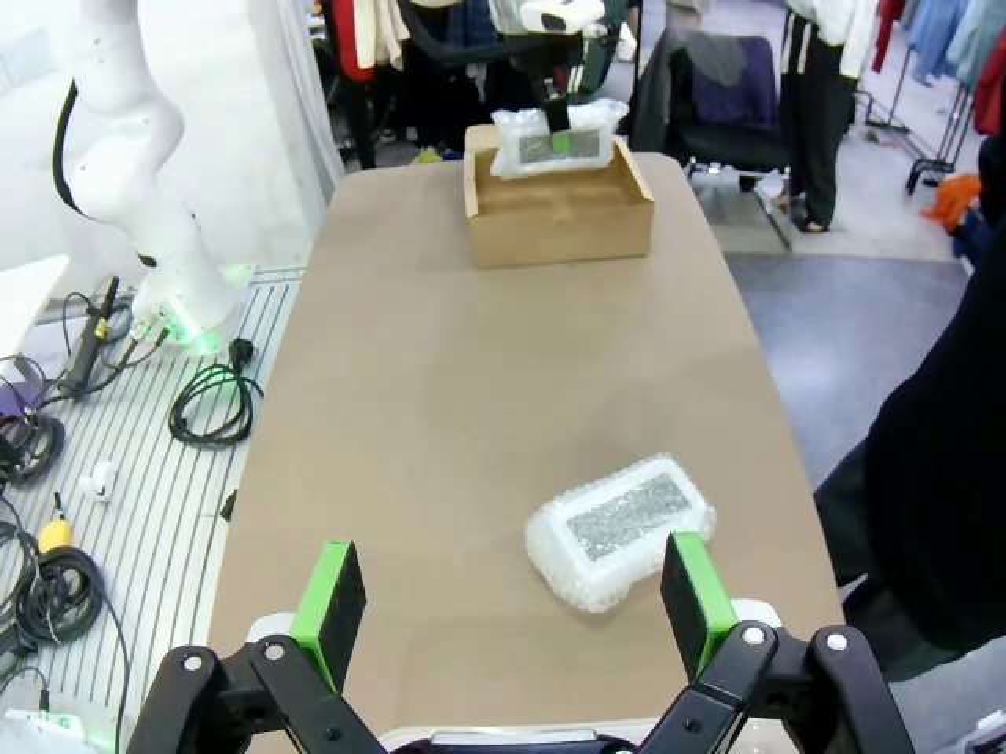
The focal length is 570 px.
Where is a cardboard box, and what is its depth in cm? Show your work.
Pixel: (574, 215)
Edge pixels: (465, 210), (652, 195)
Size in pixels = sqrt((652 - 465)^2 + (210 - 195)^2) = 188 px
True size: about 24.1 cm
Depth = focal length * true size / size in pixels = 570 * 24.1 / 188 = 73.1 cm
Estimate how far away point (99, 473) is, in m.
0.701
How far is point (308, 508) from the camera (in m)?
0.547
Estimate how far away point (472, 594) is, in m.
0.484
